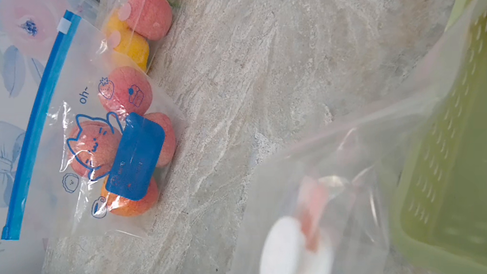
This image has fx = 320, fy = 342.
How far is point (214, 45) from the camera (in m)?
0.430
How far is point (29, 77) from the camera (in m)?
0.617
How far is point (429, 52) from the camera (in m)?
0.267
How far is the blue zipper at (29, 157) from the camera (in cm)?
31.5
